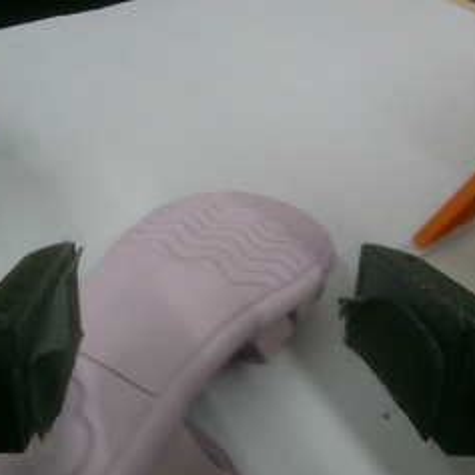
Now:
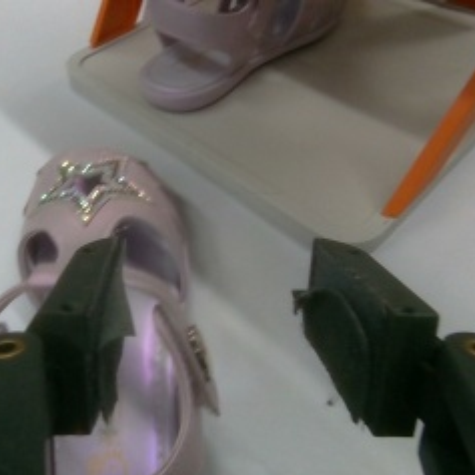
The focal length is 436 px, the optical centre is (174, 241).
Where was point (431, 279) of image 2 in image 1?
out of view
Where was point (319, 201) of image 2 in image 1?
out of view
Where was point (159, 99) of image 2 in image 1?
out of view
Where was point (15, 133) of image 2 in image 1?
[312, 402]
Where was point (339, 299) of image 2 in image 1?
on the gripper
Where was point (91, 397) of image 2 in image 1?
on the gripper
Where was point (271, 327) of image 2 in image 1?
out of view
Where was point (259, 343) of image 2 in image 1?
out of view
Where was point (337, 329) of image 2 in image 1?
on the gripper
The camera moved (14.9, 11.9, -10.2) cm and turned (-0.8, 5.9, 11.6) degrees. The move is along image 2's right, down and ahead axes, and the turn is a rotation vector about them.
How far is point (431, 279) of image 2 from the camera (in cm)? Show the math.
Match in image 1: out of view, so can't triangulate
Estimated depth ≈ 19.6 cm
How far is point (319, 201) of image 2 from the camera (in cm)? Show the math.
Match in image 1: out of view, so can't triangulate
Estimated depth ≈ 21.7 cm
